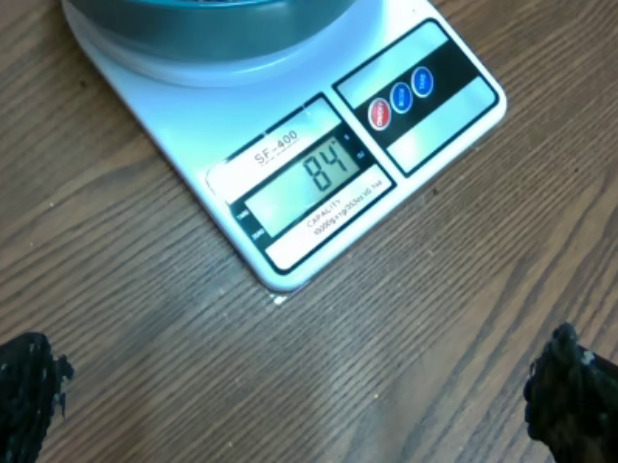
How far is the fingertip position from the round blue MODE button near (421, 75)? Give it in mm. 183
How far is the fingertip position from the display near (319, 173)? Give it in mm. 137
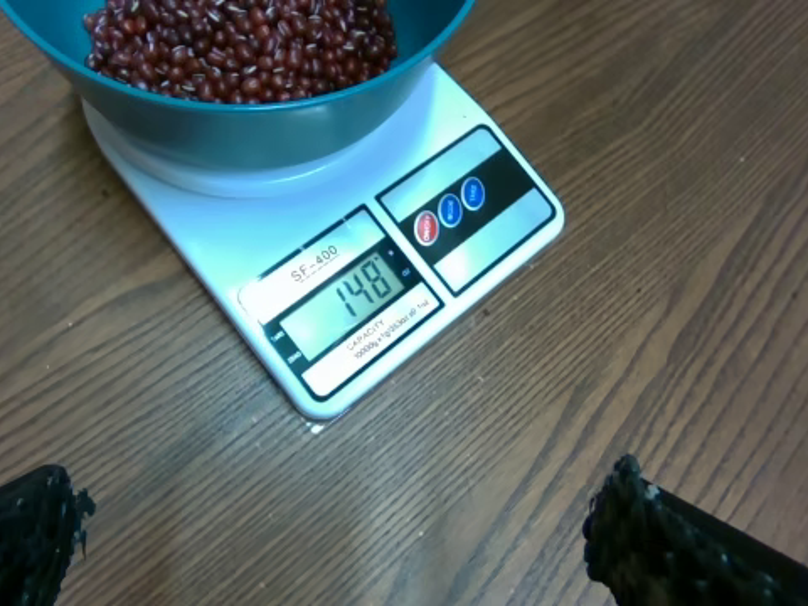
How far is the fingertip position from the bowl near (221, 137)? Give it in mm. 119
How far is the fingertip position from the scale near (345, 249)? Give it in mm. 145
